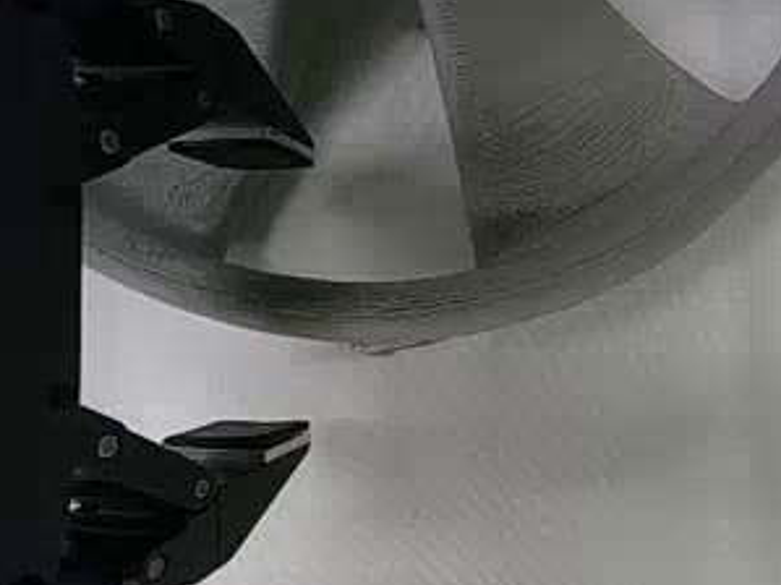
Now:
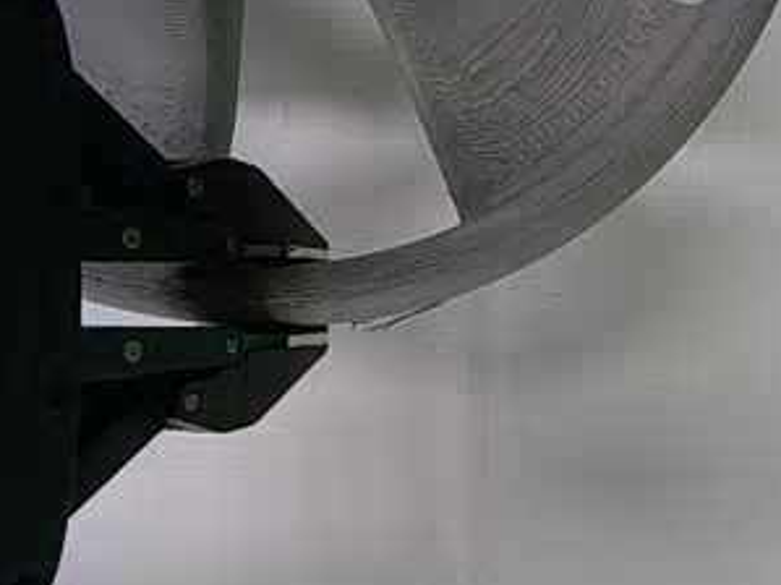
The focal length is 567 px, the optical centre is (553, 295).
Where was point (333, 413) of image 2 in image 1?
[534, 469]
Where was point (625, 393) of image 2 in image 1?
out of view
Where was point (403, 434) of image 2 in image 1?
[643, 505]
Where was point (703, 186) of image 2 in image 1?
out of view
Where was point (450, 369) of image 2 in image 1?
[715, 400]
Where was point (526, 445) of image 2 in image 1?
out of view
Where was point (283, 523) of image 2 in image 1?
out of view
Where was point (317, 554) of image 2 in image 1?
out of view
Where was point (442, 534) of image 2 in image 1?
out of view
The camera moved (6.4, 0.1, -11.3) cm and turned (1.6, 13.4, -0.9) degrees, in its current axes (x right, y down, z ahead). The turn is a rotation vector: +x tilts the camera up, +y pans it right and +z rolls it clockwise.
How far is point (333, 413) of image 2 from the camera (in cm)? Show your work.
In image 1: (534, 469)
Lens distortion: small
Without the rotation = (534, 469) rotated by (-1.6, -13.4, 0.9) degrees = (394, 492)
Disparity in y = 492 - 413 = 79 px
Pixels from centre = 492 - 295 = 197 px
Depth = (focal length × move down - pixels from centre × move ahead) / disparity = (567 × 0.1 - 197 × (-11.3)) / 79 = (56.7 - (-2226.1)) / 79 = 2282.8 / 79 = 28.9 cm
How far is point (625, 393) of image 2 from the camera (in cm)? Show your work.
In image 1: out of view, so can't triangulate
Estimated depth ≈ 32.5 cm
